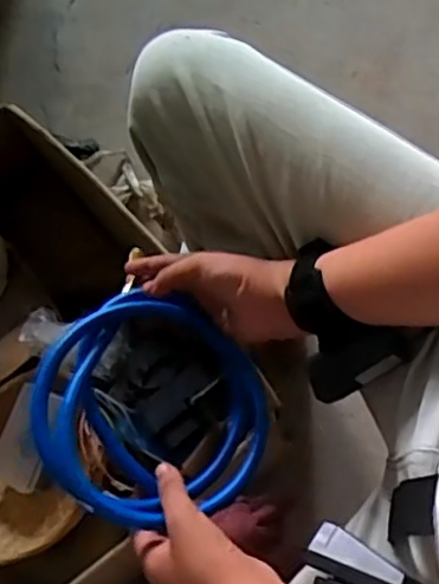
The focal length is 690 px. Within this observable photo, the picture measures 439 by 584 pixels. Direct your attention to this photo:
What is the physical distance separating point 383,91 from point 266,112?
0.626 metres

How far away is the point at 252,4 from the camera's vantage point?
3.782 ft

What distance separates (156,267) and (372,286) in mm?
220

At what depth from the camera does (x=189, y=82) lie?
538mm

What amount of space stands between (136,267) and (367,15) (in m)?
0.736

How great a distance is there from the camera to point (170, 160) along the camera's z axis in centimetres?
58.8

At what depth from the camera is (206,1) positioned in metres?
1.165

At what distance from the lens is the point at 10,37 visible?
1.208 m

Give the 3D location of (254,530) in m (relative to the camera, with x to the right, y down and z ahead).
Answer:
(0.027, 0.165, 0.498)

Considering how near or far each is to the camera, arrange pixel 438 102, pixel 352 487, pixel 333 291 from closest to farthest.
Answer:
pixel 333 291
pixel 352 487
pixel 438 102

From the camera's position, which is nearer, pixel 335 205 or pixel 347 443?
pixel 335 205

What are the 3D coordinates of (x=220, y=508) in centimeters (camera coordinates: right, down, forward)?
(0.3, 15.5, 51.6)

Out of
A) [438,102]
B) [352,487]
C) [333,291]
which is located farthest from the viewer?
[438,102]

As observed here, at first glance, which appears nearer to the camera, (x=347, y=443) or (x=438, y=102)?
(x=347, y=443)

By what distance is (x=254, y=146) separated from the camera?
515mm

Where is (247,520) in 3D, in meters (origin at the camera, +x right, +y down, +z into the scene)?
(0.022, 0.159, 0.499)

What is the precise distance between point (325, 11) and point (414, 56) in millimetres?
170

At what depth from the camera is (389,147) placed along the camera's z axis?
50.3cm

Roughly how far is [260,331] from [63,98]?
75.0cm

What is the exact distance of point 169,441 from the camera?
82.2 centimetres

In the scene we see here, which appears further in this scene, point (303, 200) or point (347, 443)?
point (347, 443)

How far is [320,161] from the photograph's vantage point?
49.6 cm

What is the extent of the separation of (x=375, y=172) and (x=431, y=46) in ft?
2.291
